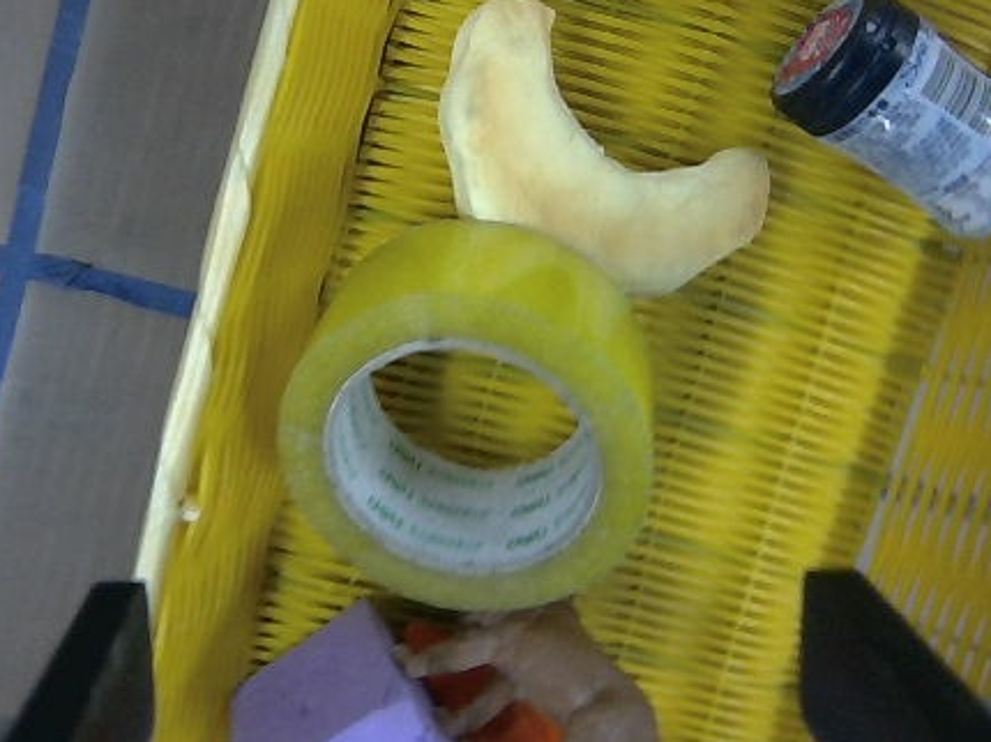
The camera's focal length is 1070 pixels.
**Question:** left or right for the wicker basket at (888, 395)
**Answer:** right

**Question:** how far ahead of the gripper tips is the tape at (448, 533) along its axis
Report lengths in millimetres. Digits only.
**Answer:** 175

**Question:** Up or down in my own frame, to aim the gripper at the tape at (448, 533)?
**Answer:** down

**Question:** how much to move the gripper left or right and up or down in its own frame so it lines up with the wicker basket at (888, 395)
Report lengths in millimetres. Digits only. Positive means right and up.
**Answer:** [165, -30]

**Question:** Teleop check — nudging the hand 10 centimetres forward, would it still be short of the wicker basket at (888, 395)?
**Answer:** Yes.

